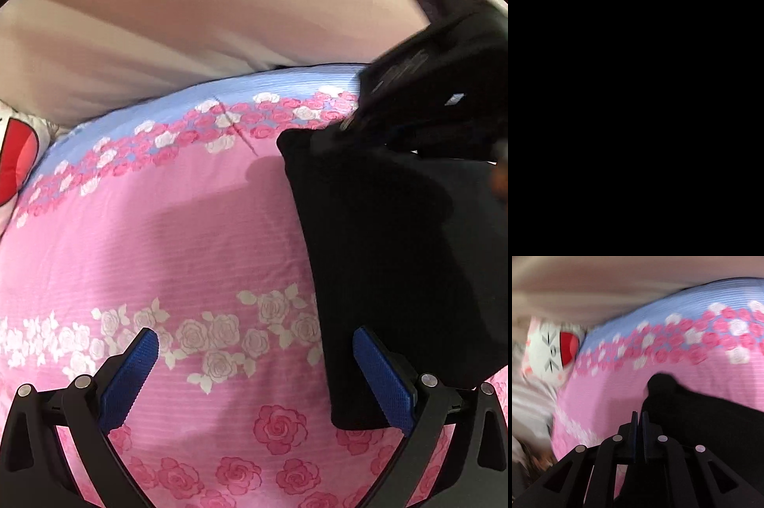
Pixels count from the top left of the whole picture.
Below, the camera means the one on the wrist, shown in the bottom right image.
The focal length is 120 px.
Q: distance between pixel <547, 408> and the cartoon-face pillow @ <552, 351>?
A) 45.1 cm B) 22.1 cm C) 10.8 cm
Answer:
A
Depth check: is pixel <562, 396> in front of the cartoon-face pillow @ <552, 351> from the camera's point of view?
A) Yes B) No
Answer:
B
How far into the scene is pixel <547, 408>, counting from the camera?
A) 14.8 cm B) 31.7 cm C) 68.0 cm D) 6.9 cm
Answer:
C
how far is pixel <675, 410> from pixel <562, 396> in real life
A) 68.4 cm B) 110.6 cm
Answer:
A
